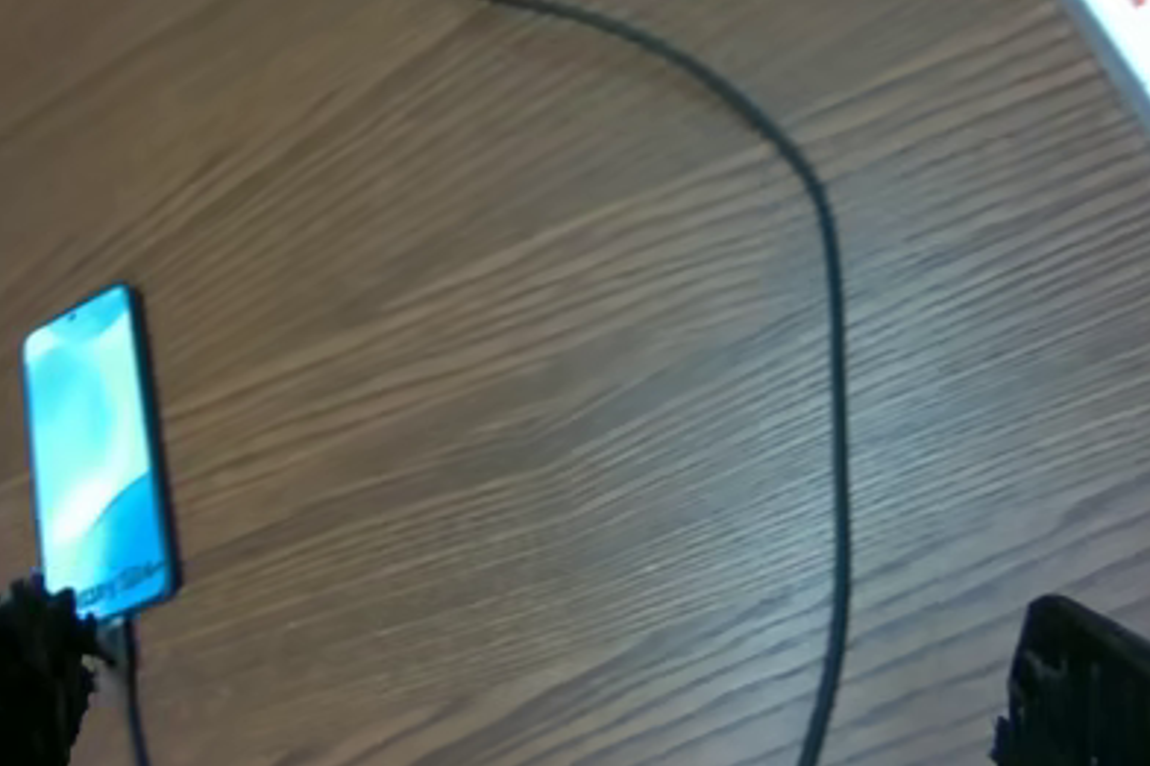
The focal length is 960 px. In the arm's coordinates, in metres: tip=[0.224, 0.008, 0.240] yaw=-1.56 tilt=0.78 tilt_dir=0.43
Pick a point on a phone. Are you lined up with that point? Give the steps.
Phone: pixel (104, 506)
Where the gripper would land if lowered vertically: (831, 581)
Error right in the picture: about -0.326 m
Error up in the picture: about 0.027 m
Picture right, in the arm's axes = (cos(yaw), sin(yaw)) = (cos(-1.56), sin(-1.56)) = (0.011, -1.000)
Picture up, in the arm's axes = (-sin(yaw), cos(yaw)) = (1.000, 0.011)
Move = error right * picture right + error up * picture up = -0.326 * (0.011, -1.000) + 0.027 * (1.000, 0.011) = (0.023, 0.326) m
Goal = tip + move = (0.224, 0.008) + (0.023, 0.326) = (0.247, 0.334) m
Length of the move = sqrt(0.023^2 + 0.326^2) = 0.327 m
Lined up (within 0.02 m)? 0.327 >= 0.02, so no
